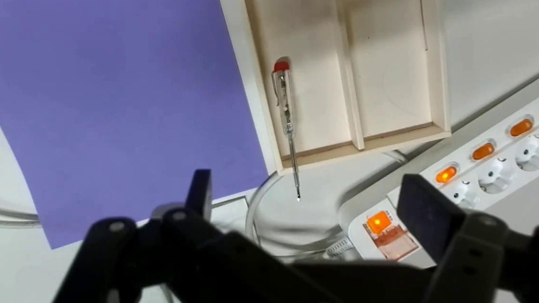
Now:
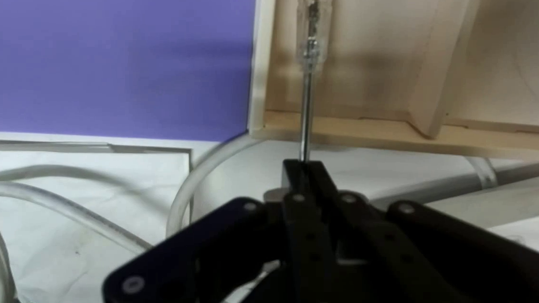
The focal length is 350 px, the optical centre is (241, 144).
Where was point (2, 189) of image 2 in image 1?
hidden
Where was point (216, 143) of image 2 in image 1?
[256, 188]
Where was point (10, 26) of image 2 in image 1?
[149, 167]
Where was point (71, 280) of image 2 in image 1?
hidden
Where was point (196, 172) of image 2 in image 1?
[251, 206]
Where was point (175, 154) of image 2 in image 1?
[238, 200]
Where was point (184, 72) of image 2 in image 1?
[231, 160]
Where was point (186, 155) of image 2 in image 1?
[243, 199]
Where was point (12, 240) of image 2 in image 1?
hidden
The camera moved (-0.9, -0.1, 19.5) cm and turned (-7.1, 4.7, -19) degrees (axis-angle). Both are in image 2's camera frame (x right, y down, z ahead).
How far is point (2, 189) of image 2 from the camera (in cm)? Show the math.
Same point in image 1: hidden, so can't triangulate
Depth by eye ≈ 19.6 cm
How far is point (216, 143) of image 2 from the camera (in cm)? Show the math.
Same point in image 1: (256, 188)
Lens distortion: small
Without the rotation = (256, 188) rotated by (7.1, -4.7, 19) degrees = (220, 143)
Disparity in x = 220 - 216 = 4 px, too small to triangulate
Depth by eye ≈ 20.6 cm
